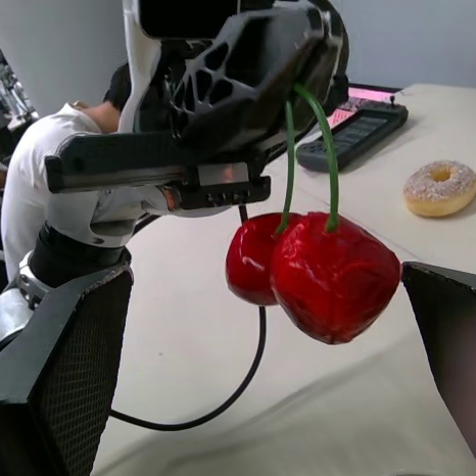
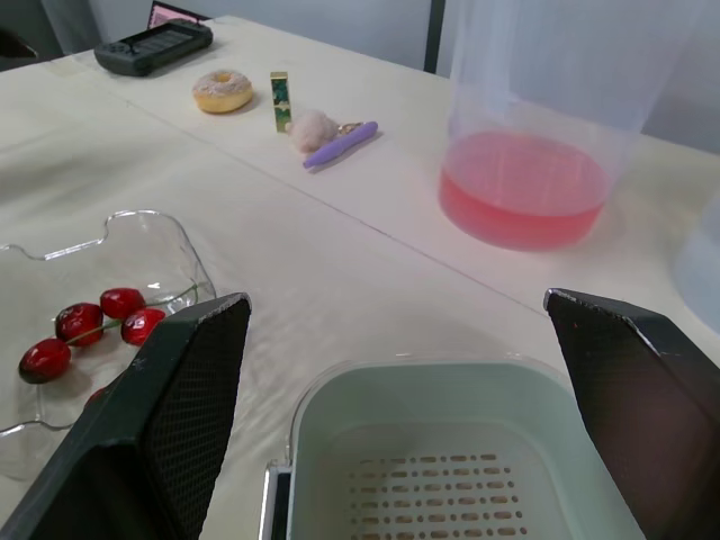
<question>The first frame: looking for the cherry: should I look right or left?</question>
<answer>Right</answer>
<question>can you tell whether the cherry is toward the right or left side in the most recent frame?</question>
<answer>Left</answer>
